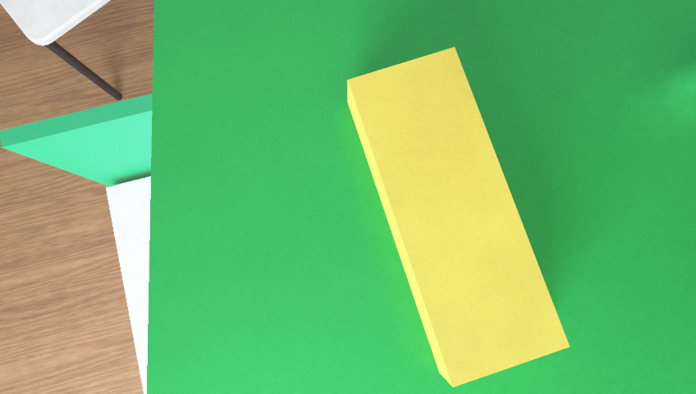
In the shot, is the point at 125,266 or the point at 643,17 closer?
the point at 643,17

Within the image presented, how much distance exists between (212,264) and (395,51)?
5.80 inches

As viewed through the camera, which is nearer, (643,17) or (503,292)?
(503,292)

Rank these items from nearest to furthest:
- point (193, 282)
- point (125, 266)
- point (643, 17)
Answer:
point (193, 282), point (643, 17), point (125, 266)

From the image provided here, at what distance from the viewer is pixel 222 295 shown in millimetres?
233

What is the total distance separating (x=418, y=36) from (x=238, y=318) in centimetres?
17.5

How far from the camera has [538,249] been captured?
238mm

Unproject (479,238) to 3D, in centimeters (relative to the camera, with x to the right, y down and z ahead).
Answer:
(5.8, 1.8, 20.9)

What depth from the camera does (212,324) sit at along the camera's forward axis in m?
0.23

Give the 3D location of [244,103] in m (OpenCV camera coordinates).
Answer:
(-0.055, -0.049, 0.249)

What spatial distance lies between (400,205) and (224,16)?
0.473 feet

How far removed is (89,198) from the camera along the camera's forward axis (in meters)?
1.69

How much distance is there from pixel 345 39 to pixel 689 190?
195 millimetres

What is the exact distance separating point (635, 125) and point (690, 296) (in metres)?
0.09

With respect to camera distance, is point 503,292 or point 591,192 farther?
point 591,192

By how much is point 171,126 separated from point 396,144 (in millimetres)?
119

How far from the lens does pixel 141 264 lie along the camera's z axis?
71.7cm

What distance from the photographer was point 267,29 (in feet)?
0.84

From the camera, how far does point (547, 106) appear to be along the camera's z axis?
249 mm

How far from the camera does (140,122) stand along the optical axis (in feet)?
1.85

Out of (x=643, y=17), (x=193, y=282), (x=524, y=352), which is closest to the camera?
(x=524, y=352)

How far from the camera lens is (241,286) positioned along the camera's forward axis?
0.23 metres

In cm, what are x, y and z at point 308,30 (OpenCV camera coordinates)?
(-2.2, -9.0, 25.6)
